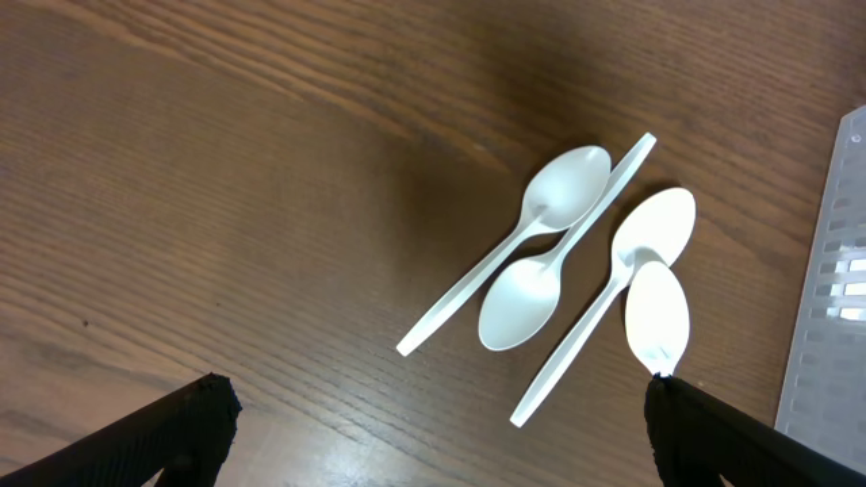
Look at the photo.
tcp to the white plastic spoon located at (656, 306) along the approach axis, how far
Something like 0.141 metres.
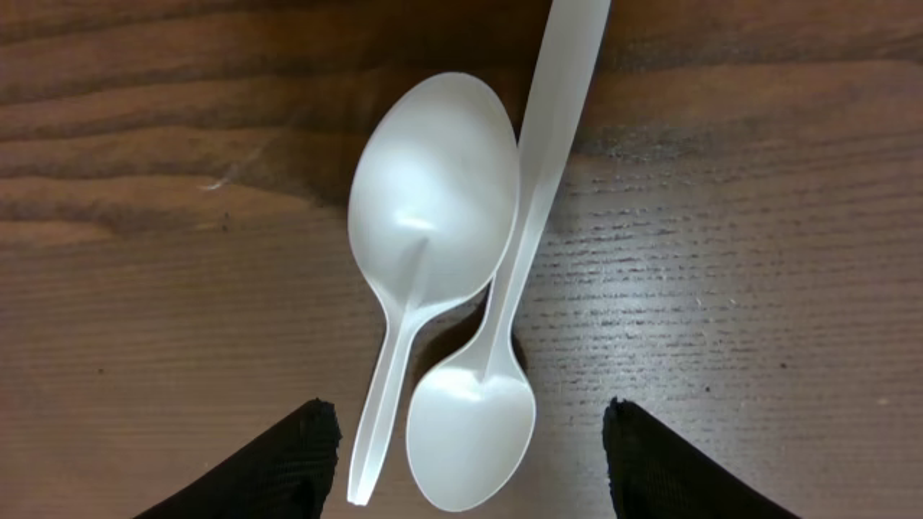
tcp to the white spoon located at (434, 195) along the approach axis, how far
Something like 0.027 metres.
